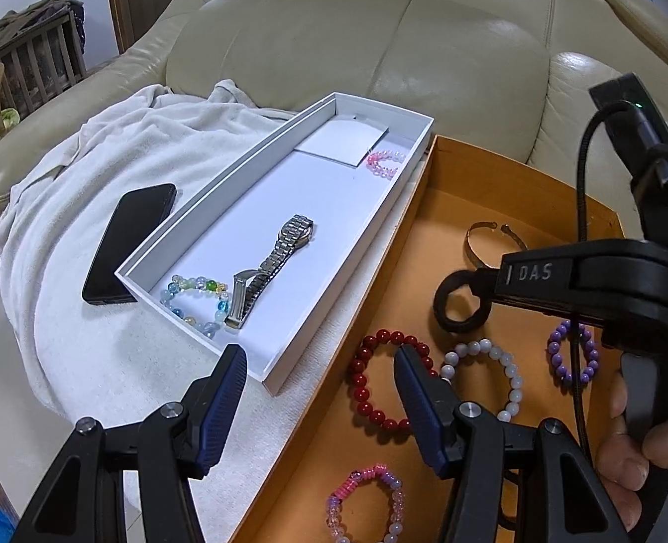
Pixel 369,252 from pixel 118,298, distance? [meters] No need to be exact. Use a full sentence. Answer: Measured in 3D, the distance from pixel 369,252 to pixel 118,298 is 0.21 metres.
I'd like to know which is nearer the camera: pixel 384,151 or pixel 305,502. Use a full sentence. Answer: Comparing pixel 384,151 with pixel 305,502, the nearer to the camera is pixel 305,502.
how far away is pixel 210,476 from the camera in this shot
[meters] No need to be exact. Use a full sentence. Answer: The estimated depth of pixel 210,476 from the camera is 0.15 metres.
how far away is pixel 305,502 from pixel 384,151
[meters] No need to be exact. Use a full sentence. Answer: The Euclidean distance from pixel 384,151 to pixel 305,502 measures 0.34 metres.
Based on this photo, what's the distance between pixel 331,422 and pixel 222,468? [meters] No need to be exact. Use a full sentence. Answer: A string stretched from pixel 331,422 to pixel 222,468 would measure 0.08 metres.
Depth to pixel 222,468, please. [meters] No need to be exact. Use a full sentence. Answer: In this image, the depth of pixel 222,468 is roughly 0.15 metres.
